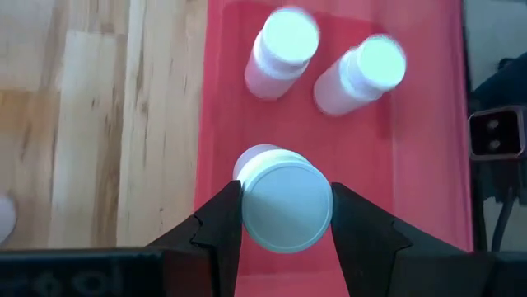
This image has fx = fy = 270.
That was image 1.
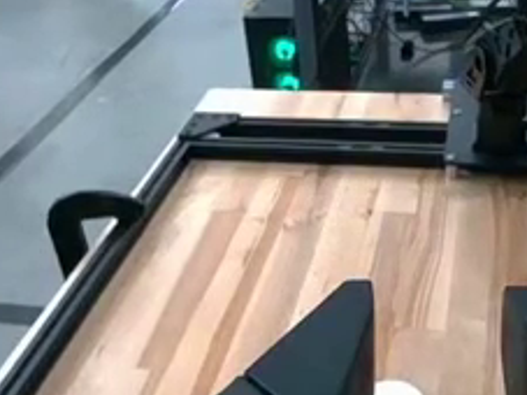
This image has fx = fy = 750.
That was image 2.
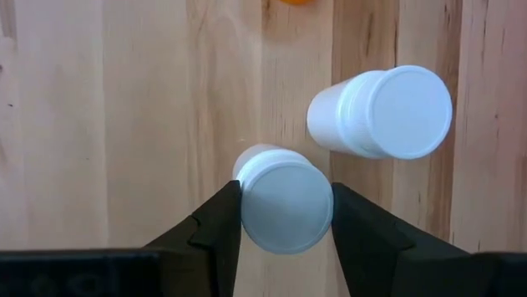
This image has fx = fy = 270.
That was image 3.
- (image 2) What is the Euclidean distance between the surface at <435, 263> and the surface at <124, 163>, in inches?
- 85.2 inches
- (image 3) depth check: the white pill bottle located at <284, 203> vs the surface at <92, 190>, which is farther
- The surface at <92, 190>
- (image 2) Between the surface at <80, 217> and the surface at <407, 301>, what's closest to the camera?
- The surface at <407, 301>
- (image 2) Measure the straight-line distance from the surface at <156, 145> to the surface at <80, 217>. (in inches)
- 81.6 inches
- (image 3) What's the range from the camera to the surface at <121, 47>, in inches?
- 6.0 inches
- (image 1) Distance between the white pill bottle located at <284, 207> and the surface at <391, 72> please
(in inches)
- 5.0 inches
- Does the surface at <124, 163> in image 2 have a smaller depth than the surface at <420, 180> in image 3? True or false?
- False
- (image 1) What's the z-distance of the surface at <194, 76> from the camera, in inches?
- 8.6 inches
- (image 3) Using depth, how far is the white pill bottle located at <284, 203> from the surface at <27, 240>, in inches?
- 6.2 inches
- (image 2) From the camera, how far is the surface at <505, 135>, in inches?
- 31.0 inches
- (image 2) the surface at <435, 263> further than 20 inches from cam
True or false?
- True
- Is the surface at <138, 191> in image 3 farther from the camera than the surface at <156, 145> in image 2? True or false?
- False
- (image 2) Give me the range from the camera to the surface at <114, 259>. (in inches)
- 29.9 inches
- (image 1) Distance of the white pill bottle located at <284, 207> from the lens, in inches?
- 3.9 inches
